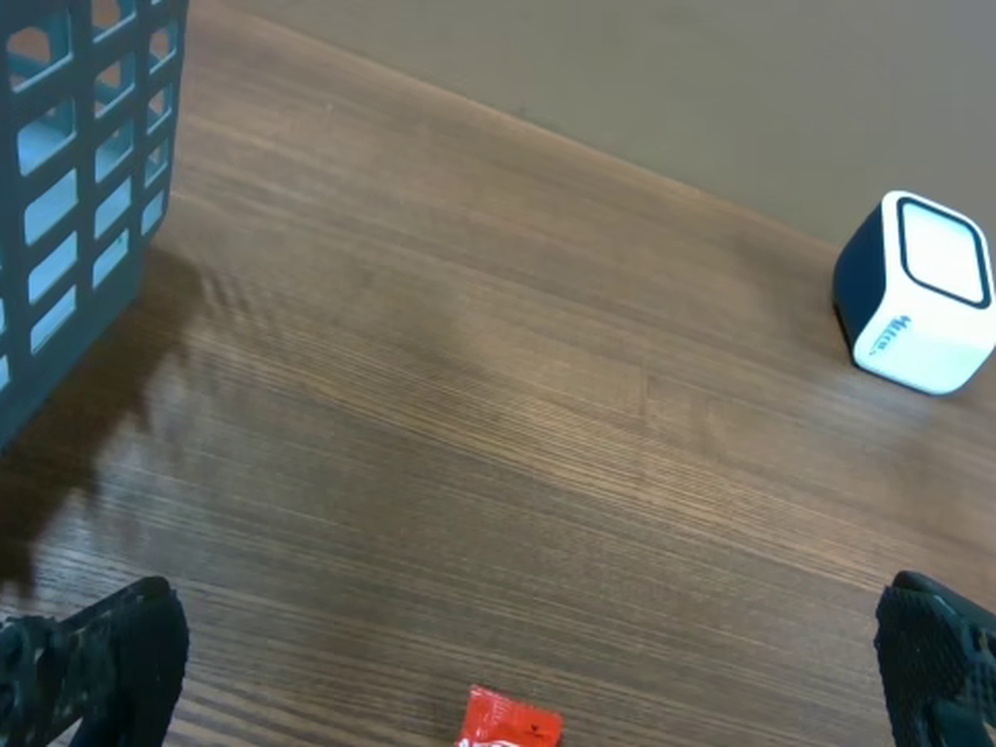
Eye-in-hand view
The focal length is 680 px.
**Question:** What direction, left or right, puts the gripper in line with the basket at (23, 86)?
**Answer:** Left.

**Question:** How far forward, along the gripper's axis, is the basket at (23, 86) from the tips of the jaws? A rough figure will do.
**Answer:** Something like 4 inches.

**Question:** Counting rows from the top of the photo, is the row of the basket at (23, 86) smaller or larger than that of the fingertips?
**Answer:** The row number is smaller for the basket at (23, 86).

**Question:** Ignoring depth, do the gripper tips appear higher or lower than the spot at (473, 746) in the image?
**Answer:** The gripper tips are higher in the image.

